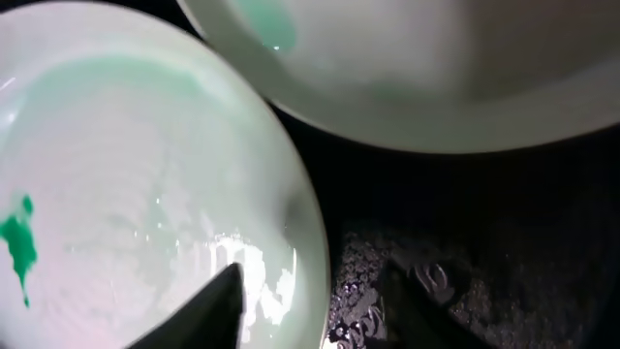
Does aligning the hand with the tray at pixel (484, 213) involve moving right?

Yes

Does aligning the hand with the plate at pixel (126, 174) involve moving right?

No

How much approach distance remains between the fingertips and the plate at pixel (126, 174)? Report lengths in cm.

It's 4.0 cm.

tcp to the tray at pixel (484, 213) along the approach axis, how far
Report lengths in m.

Something like 0.020 m.

